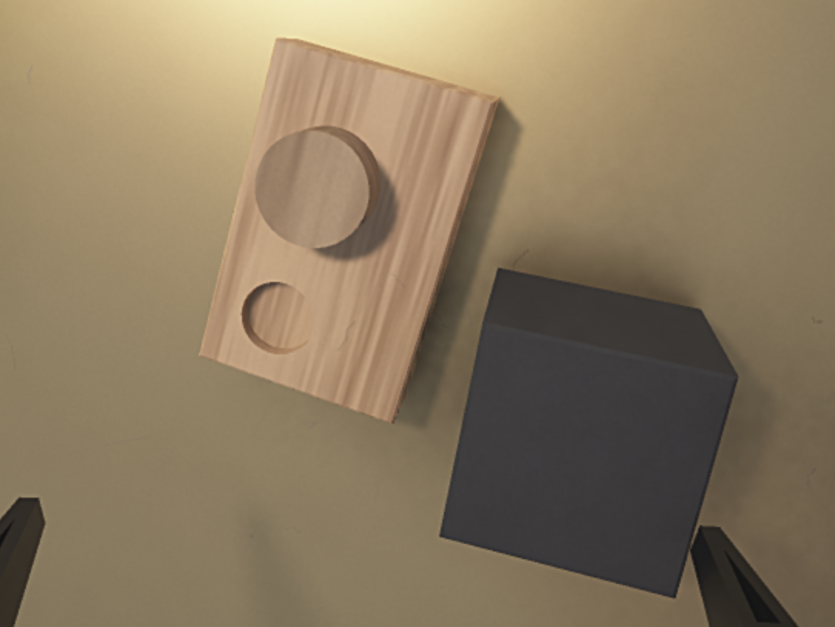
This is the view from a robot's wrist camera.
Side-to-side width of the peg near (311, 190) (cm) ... 2.0
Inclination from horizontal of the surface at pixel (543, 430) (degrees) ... 0
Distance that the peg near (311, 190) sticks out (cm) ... 1.1
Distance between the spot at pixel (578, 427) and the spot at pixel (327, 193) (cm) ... 5.6
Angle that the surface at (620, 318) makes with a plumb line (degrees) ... 0
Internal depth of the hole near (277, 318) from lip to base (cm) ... 0.4
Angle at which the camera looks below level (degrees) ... 72
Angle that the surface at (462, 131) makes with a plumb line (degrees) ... 90
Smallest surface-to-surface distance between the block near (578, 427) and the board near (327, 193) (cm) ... 0.9
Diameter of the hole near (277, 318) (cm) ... 1.4
